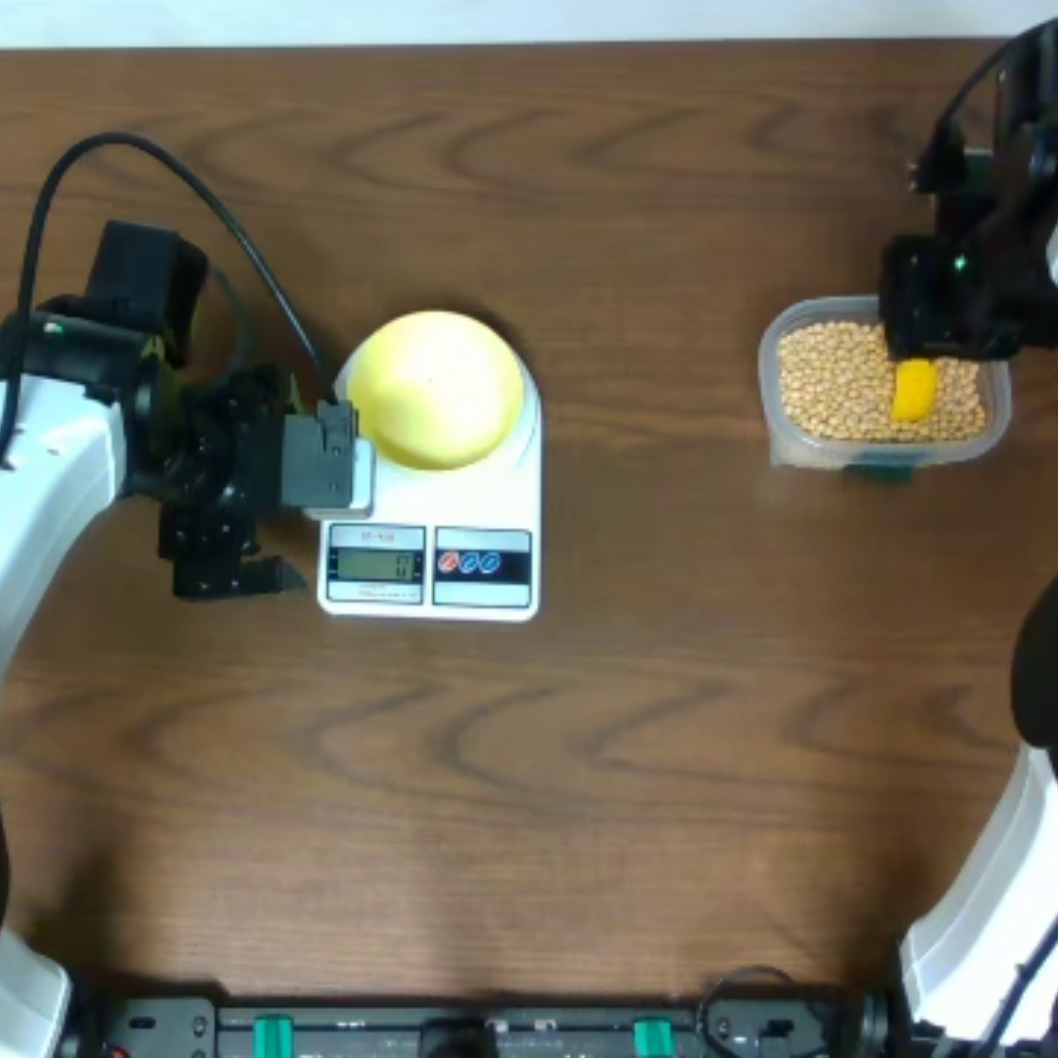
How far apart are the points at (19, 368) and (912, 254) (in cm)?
52.5
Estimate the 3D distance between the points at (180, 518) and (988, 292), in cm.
46.3
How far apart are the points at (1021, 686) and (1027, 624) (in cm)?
2.6
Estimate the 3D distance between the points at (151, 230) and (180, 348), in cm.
6.2
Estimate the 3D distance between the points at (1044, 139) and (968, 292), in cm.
13.5
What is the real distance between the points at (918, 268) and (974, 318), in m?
0.05
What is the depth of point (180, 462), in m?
0.71
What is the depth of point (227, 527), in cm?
75.0
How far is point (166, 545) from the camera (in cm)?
77.1
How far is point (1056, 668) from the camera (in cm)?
53.0
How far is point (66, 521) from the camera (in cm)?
56.5
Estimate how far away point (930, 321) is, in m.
0.78
